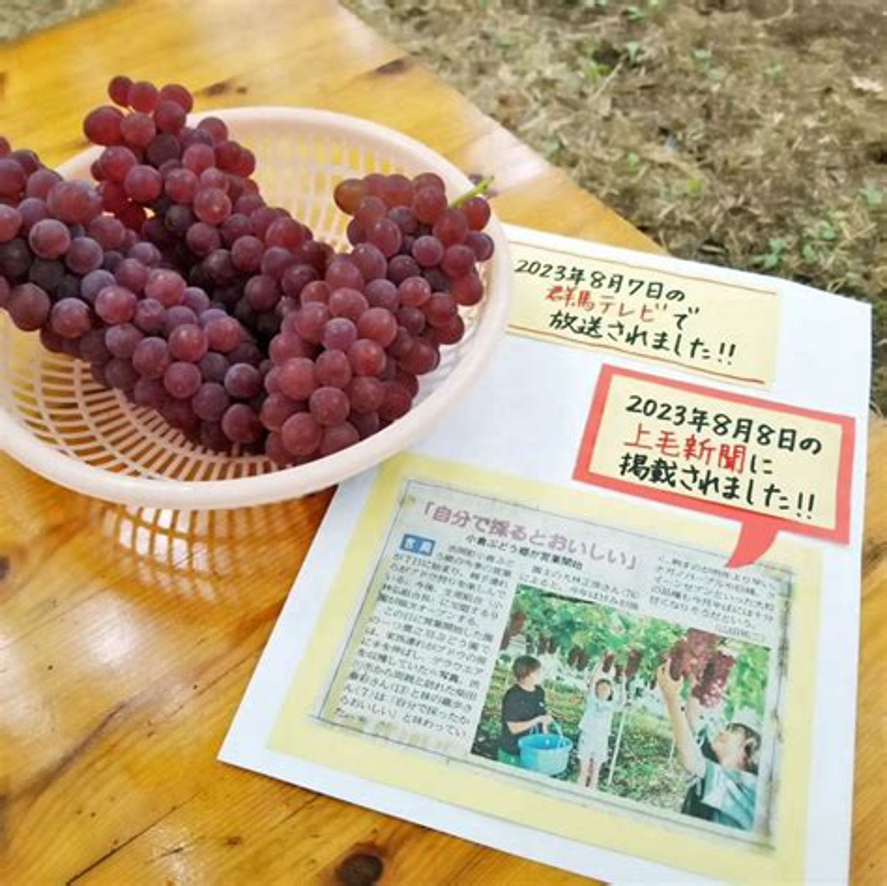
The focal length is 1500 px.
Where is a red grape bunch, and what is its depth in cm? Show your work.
Pixel: (201, 203)
Endpoints: (109, 87), (289, 296)
Size in pixels = √((289 - 109)² + (296 - 87)²) = 276 px
Physical size ≈ 11.8 cm
Depth = focal length × physical size / size in pixels = 1500 × 11.8 / 276 = 64.1 cm
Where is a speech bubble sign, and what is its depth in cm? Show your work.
Pixel: (719, 456)
Endpoints: (588, 418), (850, 493)
Size in pixels = √((850 - 588)² + (493 - 418)²) = 273 px
Physical size ≈ 11.9 cm
Depth = focal length × physical size / size in pixels = 1500 × 11.9 / 273 = 65.4 cm
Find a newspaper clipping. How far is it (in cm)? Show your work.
Pixel: (573, 660)
Endpoints: (363, 596), (779, 723)
Size in pixels = √((779 - 363)² + (723 - 596)²) = 435 px
Physical size ≈ 17.2 cm
Depth = focal length × physical size / size in pixels = 1500 × 17.2 / 435 = 59.3 cm
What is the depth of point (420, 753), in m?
0.570
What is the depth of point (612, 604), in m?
0.608
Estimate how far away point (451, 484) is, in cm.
64.6
